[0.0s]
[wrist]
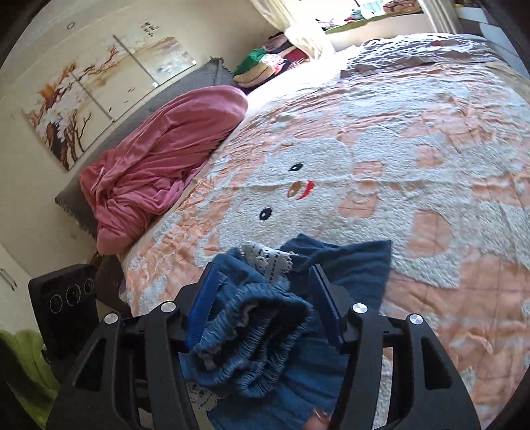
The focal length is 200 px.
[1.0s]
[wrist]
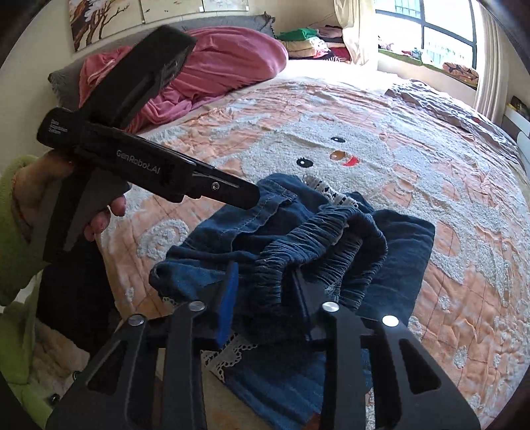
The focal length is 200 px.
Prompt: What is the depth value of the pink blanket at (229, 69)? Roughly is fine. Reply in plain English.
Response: From the lens, the pink blanket at (229, 69) is about 67 centimetres away.

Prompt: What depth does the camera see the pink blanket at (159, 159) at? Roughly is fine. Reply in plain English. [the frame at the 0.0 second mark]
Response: The pink blanket at (159, 159) lies at roughly 77 centimetres from the camera.

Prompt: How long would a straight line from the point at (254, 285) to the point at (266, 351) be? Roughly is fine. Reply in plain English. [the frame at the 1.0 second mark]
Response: As the crow flies, the point at (254, 285) to the point at (266, 351) is 6 centimetres.

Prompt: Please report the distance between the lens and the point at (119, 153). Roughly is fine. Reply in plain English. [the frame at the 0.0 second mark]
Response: The estimated depth of the point at (119, 153) from the camera is 82 centimetres.

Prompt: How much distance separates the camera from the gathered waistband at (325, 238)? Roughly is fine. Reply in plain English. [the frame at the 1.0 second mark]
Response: Looking through the camera, the gathered waistband at (325, 238) is about 12 centimetres away.

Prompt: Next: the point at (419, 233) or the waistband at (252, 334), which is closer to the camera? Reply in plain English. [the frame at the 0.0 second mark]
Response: Between the point at (419, 233) and the waistband at (252, 334), the one that comes first in depth is the waistband at (252, 334).

